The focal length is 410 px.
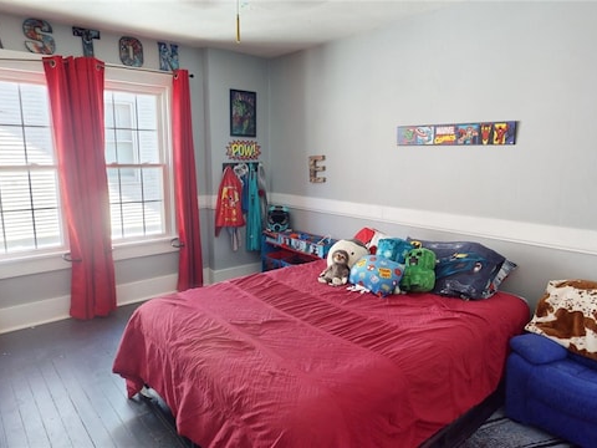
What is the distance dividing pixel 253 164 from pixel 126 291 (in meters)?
1.77

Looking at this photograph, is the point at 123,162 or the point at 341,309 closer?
the point at 341,309

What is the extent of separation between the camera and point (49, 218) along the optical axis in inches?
132

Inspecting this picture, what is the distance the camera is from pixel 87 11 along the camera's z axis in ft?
9.37

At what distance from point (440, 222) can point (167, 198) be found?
2514 millimetres

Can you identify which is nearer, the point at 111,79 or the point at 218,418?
the point at 218,418

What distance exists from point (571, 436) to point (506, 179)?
144 cm

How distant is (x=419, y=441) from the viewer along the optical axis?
1.75 meters

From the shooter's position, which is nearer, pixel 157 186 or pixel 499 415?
pixel 499 415

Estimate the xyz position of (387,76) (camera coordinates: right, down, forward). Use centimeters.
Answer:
(69, -116, 322)

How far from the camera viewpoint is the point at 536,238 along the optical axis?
252cm

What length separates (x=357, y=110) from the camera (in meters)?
3.48

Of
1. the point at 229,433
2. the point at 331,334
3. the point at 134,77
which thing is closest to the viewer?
the point at 229,433

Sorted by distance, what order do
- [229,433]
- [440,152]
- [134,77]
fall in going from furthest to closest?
[134,77]
[440,152]
[229,433]

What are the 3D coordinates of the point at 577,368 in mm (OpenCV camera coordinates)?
(1339, 696, 1993)

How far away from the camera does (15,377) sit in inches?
98.6

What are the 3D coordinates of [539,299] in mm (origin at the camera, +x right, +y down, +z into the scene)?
(1483, 464, 2556)

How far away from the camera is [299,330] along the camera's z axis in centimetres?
198

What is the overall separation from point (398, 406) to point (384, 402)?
0.09 meters

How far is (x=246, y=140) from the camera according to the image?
4264 millimetres

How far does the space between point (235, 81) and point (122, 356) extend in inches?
113

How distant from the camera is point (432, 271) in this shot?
2.54 m

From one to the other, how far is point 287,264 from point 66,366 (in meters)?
2.00
